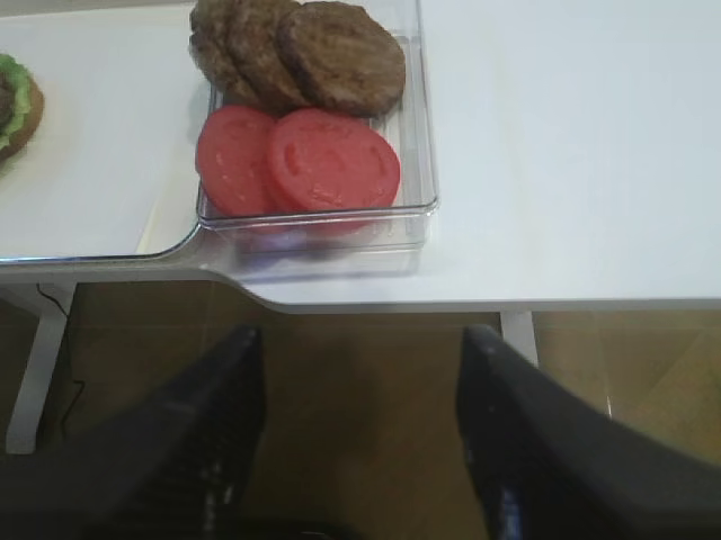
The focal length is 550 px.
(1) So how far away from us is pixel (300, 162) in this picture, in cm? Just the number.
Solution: 32
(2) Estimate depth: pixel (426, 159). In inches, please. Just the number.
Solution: 14
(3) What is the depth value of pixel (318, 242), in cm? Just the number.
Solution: 33
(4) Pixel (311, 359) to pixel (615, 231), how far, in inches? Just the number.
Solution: 37
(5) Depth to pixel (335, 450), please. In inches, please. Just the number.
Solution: 44
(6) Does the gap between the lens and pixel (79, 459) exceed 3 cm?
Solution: Yes
